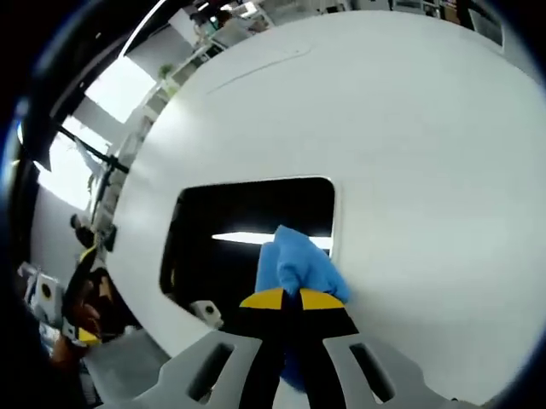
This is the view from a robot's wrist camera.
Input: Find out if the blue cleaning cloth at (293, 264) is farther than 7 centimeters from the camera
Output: Yes.
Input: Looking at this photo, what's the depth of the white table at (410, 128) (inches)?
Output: I'd estimate 5 inches.
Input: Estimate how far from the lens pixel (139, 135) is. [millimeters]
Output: Estimated at 3142 millimeters.
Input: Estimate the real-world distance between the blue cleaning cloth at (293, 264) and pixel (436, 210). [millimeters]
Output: 121 millimeters or so.
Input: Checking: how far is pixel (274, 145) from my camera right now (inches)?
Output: About 8 inches.
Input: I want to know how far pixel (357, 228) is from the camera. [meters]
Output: 0.13 meters, roughly.
